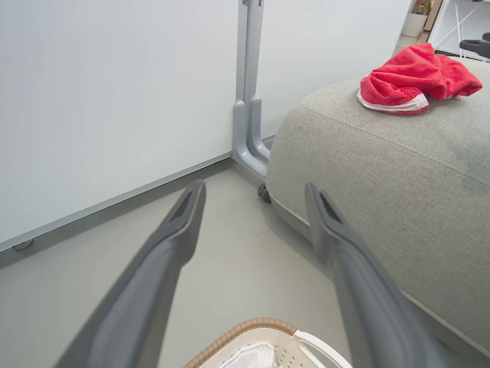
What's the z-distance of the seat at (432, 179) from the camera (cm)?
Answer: Around 32.9 cm.
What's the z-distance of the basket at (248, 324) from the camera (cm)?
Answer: Around 31.4 cm.
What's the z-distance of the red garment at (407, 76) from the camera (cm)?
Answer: Around 38.0 cm.
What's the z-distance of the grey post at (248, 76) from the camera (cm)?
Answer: Around 68.3 cm.
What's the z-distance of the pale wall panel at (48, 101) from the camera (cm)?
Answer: Around 40.6 cm.
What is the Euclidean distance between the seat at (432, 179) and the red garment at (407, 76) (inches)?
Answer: Approximately 6.6 in.
